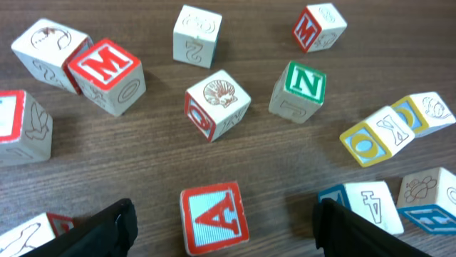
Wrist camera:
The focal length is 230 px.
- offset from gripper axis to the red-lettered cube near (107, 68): left 7.0 cm, up 4.5 cm
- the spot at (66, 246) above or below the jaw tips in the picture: below
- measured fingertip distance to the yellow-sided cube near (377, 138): 12.1 cm
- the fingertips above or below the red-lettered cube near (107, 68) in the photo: below
